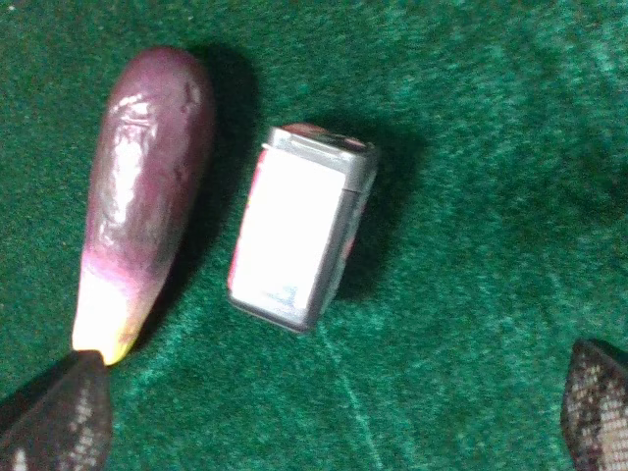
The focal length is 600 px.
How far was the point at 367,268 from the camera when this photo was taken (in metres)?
0.280

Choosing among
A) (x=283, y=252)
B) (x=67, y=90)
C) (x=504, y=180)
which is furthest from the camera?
(x=67, y=90)

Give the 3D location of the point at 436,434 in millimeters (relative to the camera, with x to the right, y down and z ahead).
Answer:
(59, 97, 294)

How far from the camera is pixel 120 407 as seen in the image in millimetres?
317

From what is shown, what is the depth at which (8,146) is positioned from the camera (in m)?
0.294

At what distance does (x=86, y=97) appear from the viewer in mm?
282

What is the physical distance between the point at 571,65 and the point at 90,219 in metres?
0.210

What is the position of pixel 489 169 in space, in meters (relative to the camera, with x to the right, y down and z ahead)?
(0.075, -0.029, 0.261)

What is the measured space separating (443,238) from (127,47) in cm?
16.8

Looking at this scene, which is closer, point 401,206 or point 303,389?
point 401,206

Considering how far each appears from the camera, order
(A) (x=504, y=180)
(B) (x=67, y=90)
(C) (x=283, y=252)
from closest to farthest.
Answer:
(C) (x=283, y=252)
(A) (x=504, y=180)
(B) (x=67, y=90)

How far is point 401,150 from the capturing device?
0.870 ft

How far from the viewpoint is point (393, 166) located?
0.267 metres

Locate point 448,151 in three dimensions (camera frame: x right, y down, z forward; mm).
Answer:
(58, -37, 262)

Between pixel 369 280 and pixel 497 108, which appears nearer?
pixel 497 108

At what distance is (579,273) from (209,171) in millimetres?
173

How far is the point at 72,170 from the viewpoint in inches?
11.49

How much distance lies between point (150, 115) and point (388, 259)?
122 mm

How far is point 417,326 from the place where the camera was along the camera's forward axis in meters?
0.283

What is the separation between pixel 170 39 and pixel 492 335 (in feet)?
0.653

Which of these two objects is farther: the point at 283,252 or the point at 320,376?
the point at 320,376

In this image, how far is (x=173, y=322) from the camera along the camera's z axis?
301 mm
